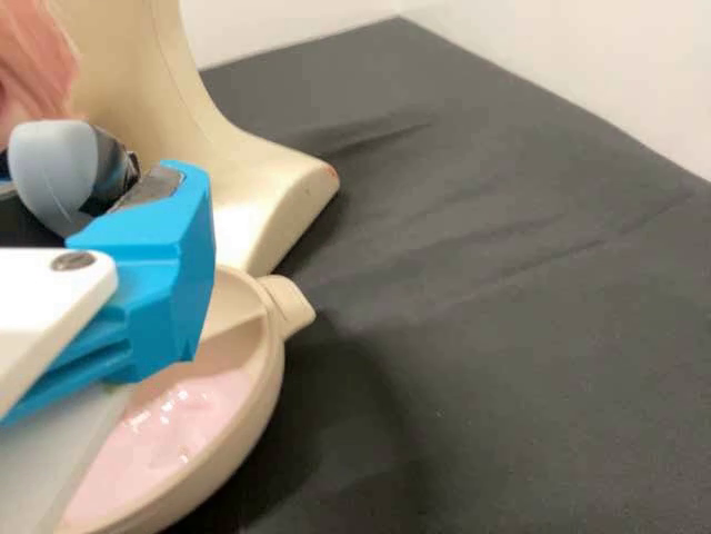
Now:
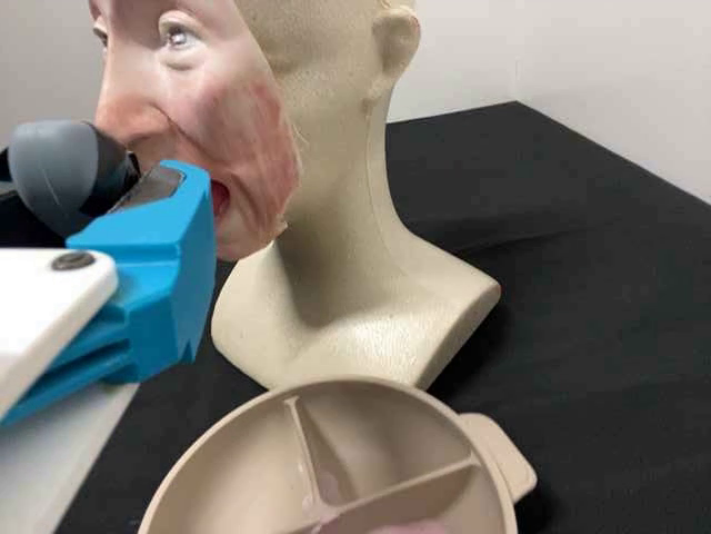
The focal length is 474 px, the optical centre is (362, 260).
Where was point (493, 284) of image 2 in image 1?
[325, 170]
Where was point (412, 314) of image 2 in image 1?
[240, 201]
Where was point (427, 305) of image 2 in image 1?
[253, 191]
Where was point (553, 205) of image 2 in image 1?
[412, 106]
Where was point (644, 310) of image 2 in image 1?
[467, 183]
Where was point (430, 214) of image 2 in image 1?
[300, 127]
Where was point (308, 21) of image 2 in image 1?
out of view
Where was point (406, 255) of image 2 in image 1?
[233, 148]
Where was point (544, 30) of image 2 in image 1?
out of view
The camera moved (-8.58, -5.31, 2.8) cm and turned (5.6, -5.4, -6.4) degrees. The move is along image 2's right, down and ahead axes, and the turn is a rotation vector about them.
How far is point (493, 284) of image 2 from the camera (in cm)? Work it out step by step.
In image 1: (325, 170)
Lens distortion: small
Without the rotation = (325, 170) rotated by (-5.6, 5.4, 6.4) degrees = (377, 216)
Parallax in x = 377 - 493 = -116 px
Pixels from centre = 377 - 362 = 15 px
Depth = (focal length * move right - pixels from centre * move ahead) / parallax = (474 * (-8.58) - 15 * 2.8) / (-116) = (-4066.92 - 42) / (-116) = -4108.92 / (-116) = 35.4 cm
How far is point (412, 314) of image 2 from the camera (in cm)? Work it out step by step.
In image 1: (240, 201)
Lens distortion: small
Without the rotation = (240, 201) rotated by (-5.6, 5.4, 6.4) degrees = (292, 238)
Parallax in x = 292 - 412 = -120 px
Pixels from centre = 292 - 362 = -70 px
Depth = (focal length * move right - pixels from centre * move ahead) / parallax = (474 * (-8.58) - (-70) * 2.8) / (-120) = (-4066.92 - (-196)) / (-120) = -3870.92 / (-120) = 32.3 cm
